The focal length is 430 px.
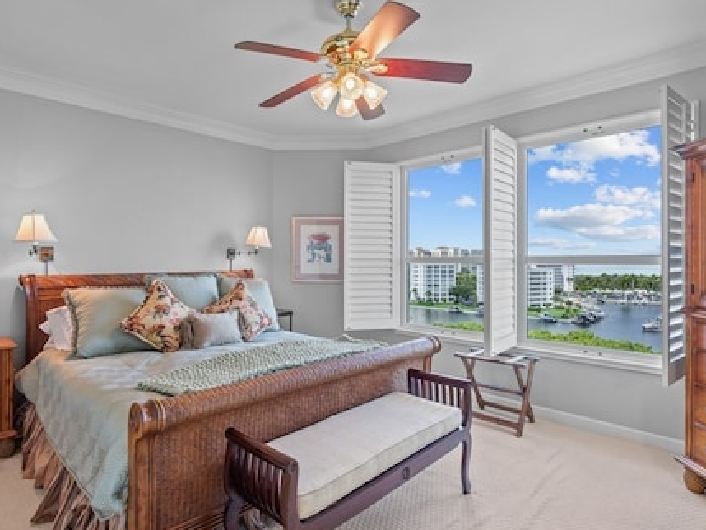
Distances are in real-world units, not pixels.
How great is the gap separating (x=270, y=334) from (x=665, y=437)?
290 centimetres

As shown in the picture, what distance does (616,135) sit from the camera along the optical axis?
3.56 m

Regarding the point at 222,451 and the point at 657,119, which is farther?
the point at 657,119

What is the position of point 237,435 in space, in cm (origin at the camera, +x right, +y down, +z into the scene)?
(-48, 70, 175)

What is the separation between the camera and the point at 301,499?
5.21 ft

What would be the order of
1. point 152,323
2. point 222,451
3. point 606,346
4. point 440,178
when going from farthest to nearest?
1. point 440,178
2. point 606,346
3. point 152,323
4. point 222,451

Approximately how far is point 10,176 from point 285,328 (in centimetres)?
282

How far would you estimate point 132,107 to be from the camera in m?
3.62

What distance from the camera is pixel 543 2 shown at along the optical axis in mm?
2403

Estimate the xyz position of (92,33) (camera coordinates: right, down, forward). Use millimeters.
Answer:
(-1588, -1406, 2477)

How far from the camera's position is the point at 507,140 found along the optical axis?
3708mm

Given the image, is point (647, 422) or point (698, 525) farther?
point (647, 422)

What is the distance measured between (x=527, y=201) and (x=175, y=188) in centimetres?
322

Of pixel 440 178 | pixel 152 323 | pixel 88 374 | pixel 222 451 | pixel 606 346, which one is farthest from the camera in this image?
pixel 440 178

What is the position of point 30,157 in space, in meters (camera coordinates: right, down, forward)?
(-2.46, -0.82, 3.07)

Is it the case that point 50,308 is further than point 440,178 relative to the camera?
No

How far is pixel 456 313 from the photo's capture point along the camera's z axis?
4.53 m

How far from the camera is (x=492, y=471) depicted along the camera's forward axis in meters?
2.83

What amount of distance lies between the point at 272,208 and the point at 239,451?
134 inches

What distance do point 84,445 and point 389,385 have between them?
5.51 ft

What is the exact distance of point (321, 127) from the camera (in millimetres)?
4513

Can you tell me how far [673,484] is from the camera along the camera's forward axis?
2733mm

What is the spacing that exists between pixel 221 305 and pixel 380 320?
1918mm
